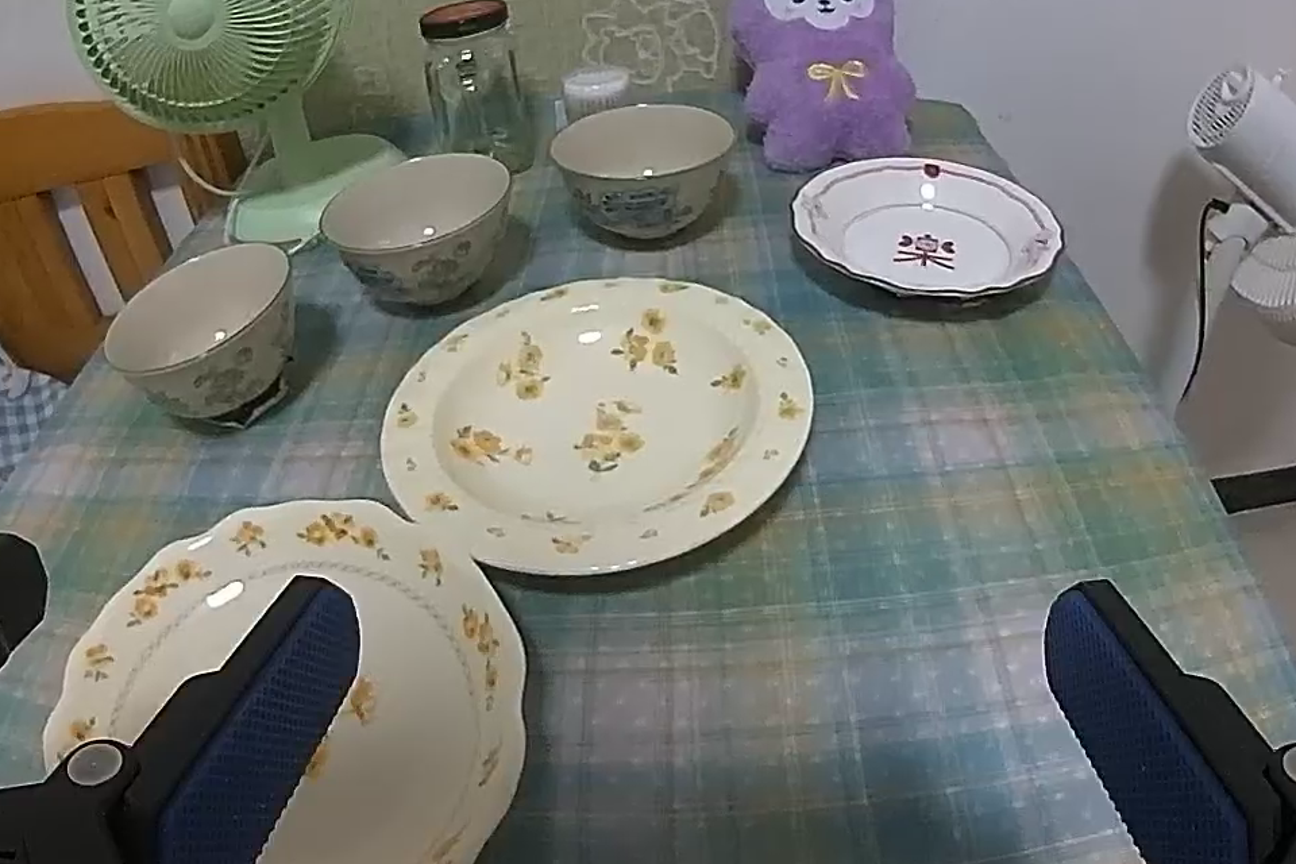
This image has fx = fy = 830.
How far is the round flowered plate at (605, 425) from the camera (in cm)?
38.4
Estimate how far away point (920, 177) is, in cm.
57.1
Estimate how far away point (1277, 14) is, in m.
0.685
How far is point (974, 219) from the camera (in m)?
0.551
